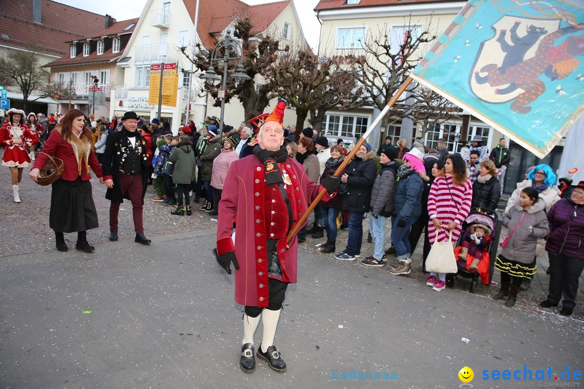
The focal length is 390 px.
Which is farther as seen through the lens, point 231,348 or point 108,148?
point 108,148

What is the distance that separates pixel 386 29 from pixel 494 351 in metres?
23.2

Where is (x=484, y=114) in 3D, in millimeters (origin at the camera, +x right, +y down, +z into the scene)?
(1459, -604, 2963)

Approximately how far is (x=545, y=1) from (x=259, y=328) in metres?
3.67

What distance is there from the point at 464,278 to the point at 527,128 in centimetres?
376

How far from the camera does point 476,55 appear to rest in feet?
10.0

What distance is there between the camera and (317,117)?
20672mm

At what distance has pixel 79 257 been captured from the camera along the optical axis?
5238 millimetres

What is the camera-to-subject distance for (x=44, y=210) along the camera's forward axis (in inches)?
297

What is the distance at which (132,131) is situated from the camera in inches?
238

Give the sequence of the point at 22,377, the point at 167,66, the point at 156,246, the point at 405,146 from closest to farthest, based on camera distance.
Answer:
the point at 22,377 → the point at 156,246 → the point at 405,146 → the point at 167,66

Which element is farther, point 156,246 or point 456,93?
point 156,246

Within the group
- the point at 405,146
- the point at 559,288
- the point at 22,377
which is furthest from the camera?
the point at 405,146

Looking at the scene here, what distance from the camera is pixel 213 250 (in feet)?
10.7

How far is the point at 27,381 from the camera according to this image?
2.81 meters

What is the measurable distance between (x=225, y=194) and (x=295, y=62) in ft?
40.3

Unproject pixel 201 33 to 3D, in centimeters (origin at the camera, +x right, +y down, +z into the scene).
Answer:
(-677, -1207, 2927)

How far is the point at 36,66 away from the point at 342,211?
39.5 m

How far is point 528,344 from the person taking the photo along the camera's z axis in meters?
4.17

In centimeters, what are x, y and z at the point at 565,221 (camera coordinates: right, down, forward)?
(355, 35, 507)

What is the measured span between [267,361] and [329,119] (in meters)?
26.6

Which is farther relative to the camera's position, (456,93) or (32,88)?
(32,88)

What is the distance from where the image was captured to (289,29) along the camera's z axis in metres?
31.8
